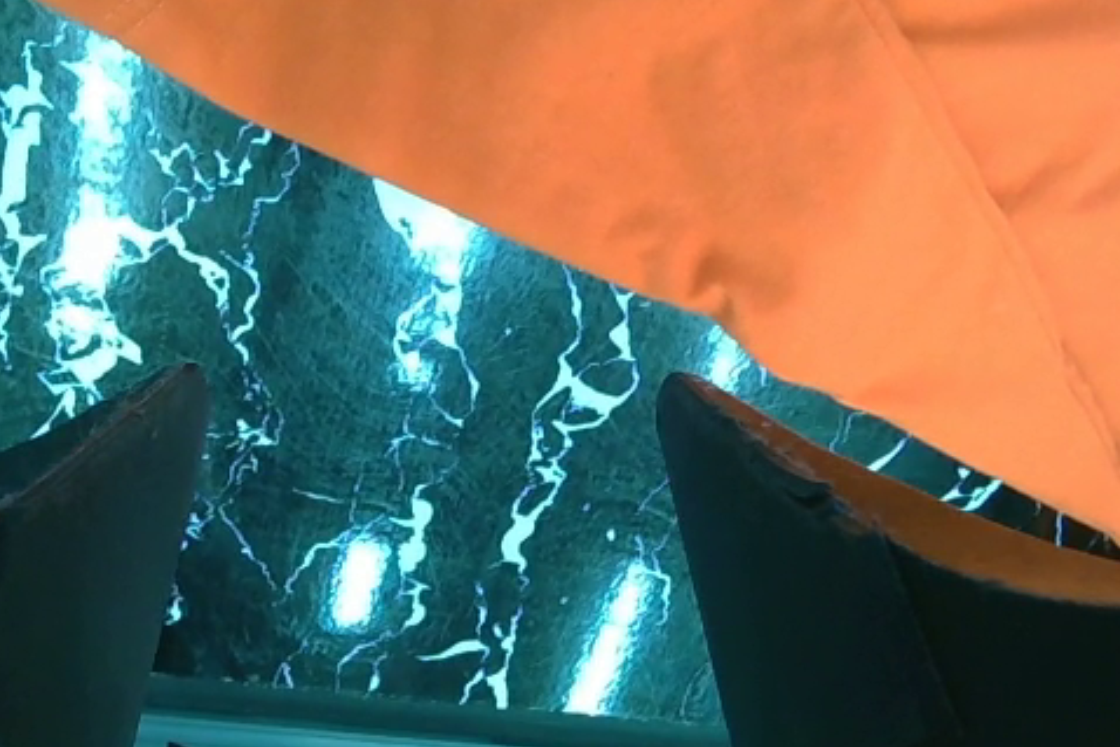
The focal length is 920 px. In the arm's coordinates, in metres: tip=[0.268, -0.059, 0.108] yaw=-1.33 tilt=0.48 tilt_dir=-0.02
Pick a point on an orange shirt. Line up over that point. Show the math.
Orange shirt: at (781, 12)
Spot straight below the gripper: (387, 200)
Error right in the picture ≈ 0.096 m
Error up in the picture ≈ 0.050 m
Picture right, in the arm's axes = (cos(yaw), sin(yaw)) = (cos(-1.33), sin(-1.33)) = (0.238, -0.971)
Picture up, in the arm's axes = (-sin(yaw), cos(yaw)) = (0.971, 0.238)
Move = error right · picture right + error up · picture up = 0.096 · (0.238, -0.971) + 0.050 · (0.971, 0.238) = (0.071, -0.081) m
Goal = tip + move = (0.268, -0.059) + (0.071, -0.081) = (0.339, -0.140) m
Length of the move = √(0.071² + (-0.081)²) = 0.108 m
Lined up before moving (within 0.02 m)? 0.108 ≥ 0.02, so no
